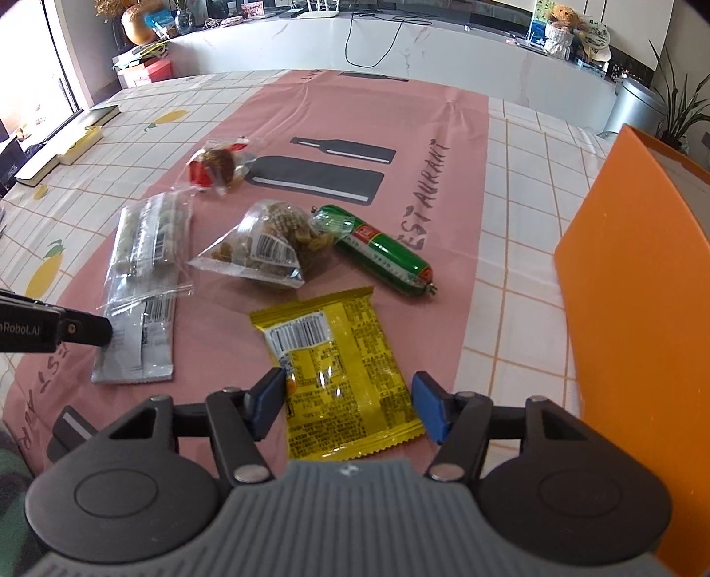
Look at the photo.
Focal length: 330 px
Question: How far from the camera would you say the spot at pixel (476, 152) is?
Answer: 28.7 centimeters

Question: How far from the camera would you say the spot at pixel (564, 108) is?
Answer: 116.2 centimeters

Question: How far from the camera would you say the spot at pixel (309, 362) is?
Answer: 14.4 centimeters

